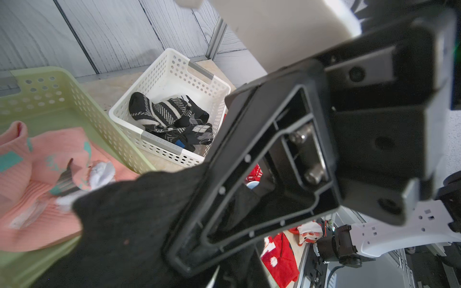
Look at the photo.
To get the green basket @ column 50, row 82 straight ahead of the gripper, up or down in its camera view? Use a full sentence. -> To point straight at the green basket @ column 50, row 82, the robot's hand shifts in its camera picture up.
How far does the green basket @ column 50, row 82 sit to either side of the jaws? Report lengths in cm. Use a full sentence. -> Relative to the jaws, the side-to-side position of the green basket @ column 50, row 82 is 32.8 centimetres to the left.
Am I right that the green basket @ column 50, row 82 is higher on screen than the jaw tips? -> Yes.
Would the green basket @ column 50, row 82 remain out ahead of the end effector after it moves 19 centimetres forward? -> Yes.
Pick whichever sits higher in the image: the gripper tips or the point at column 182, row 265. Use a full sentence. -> The gripper tips are higher in the image.
